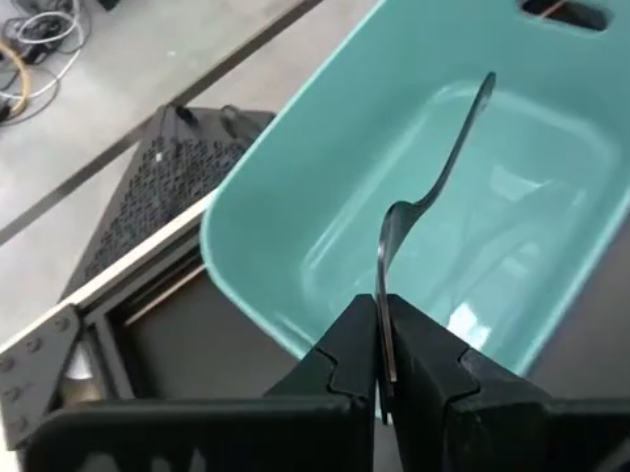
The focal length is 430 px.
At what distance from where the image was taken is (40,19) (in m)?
2.181

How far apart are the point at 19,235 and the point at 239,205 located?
70.25 inches

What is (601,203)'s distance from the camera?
207 mm

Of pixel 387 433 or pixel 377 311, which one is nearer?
pixel 377 311

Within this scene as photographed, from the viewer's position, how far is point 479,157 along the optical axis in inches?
9.57

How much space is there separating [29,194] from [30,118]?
439 millimetres

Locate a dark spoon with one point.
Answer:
(429,197)

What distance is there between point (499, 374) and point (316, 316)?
163mm

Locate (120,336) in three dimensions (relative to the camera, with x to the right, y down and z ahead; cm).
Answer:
(-12.0, 6.2, 26.7)

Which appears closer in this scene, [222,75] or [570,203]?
[570,203]

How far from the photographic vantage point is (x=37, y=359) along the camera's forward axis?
263 millimetres

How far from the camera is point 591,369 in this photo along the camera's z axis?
18.5 cm

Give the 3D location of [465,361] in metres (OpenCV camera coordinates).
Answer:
(0.025, 0.020, 0.068)

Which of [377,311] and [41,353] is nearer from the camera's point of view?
[377,311]

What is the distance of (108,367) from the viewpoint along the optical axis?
0.252 meters

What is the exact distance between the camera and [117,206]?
28.00 inches

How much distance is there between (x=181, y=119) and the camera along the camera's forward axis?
74.3 cm

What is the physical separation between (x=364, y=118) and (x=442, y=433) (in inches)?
7.93
